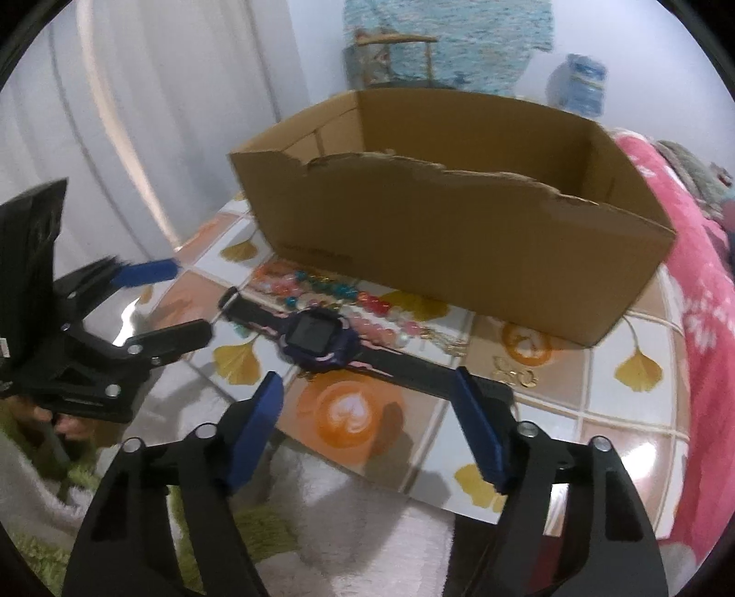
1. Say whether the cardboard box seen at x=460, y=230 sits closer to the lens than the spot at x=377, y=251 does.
yes
